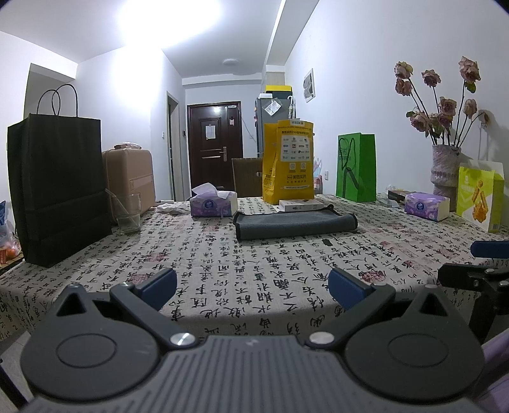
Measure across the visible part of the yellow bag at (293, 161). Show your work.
Real span ≈ 19.0 cm
Edge pixels: (263, 162), (312, 161)
Span in the image = √((312 - 263)² + (162 - 161)²) = 49 px
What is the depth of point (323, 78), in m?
2.002
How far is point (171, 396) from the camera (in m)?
0.036
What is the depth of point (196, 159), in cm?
490.7
